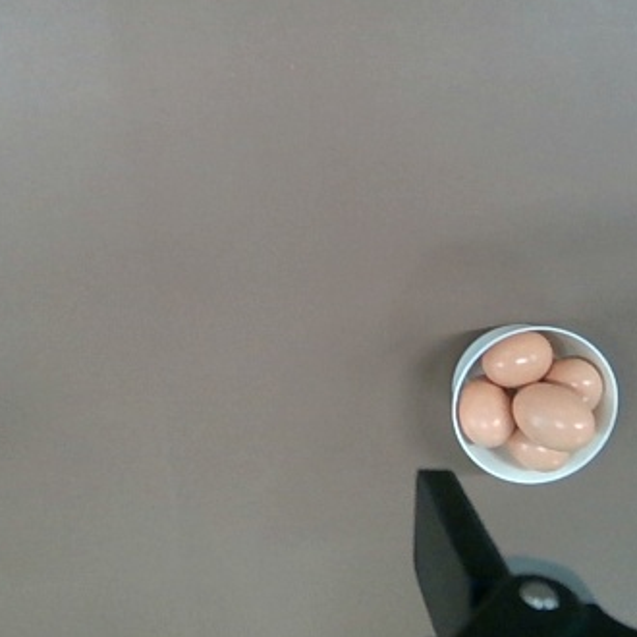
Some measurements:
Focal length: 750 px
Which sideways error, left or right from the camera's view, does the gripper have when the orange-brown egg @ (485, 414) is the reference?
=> left
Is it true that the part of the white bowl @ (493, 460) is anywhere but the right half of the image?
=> no
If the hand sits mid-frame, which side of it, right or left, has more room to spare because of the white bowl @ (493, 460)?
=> left
